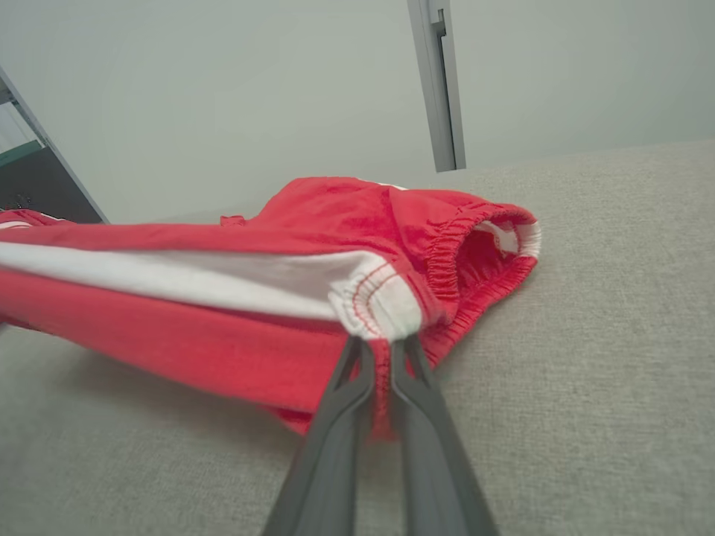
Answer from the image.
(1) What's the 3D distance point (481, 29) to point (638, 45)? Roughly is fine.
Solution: The distance of point (481, 29) from point (638, 45) is about 22 cm.
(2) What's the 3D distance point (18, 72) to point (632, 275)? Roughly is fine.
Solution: The distance of point (18, 72) from point (632, 275) is about 127 cm.
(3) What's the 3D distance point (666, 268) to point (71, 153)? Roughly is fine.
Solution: The distance of point (666, 268) from point (71, 153) is about 127 cm.
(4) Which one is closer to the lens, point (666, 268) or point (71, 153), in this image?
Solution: Of point (666, 268) and point (71, 153), nearest the camera position is point (666, 268).
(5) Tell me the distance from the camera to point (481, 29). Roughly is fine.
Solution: The picture puts point (481, 29) at a depth of 57 cm.
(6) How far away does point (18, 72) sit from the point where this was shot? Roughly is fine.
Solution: Point (18, 72) lies at roughly 90 cm from the camera.
